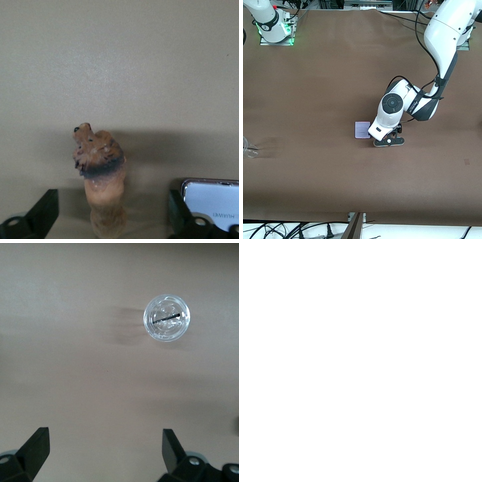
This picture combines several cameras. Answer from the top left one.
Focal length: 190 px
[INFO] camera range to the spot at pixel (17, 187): 0.20 metres
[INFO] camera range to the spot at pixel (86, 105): 0.19 metres
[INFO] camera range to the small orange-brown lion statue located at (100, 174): 0.13 metres
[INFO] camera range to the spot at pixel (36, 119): 0.19 metres
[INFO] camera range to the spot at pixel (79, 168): 0.12 metres
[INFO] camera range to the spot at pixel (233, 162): 0.19 metres
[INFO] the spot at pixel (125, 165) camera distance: 0.19 metres
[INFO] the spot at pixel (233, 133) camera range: 0.19 metres
